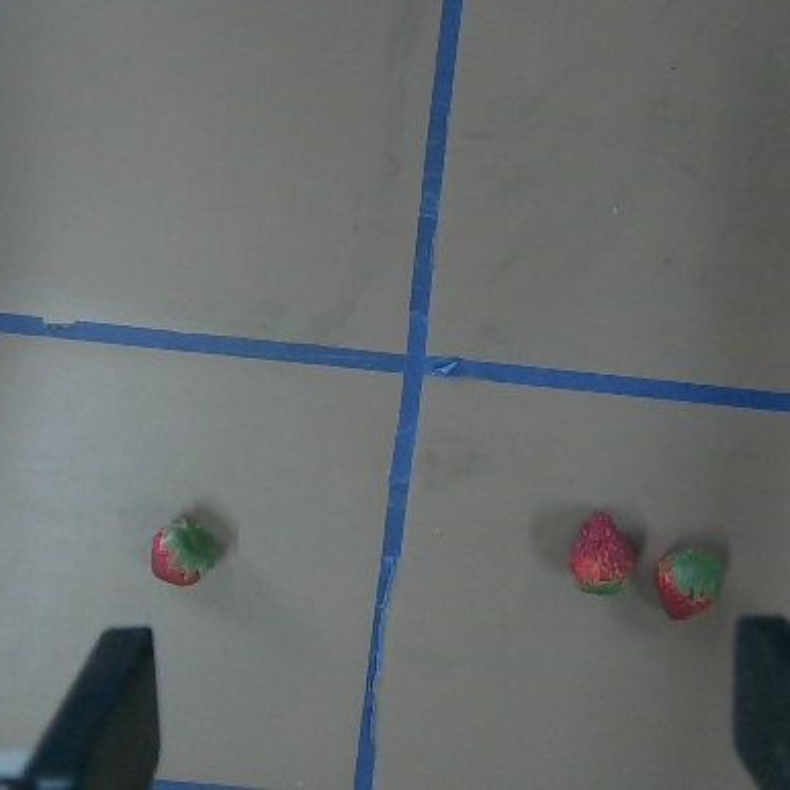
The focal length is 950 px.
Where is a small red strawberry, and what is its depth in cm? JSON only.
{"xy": [185, 549], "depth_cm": 46.7}
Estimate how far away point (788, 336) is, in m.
0.494
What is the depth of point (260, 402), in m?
0.489
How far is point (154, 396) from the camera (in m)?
0.487
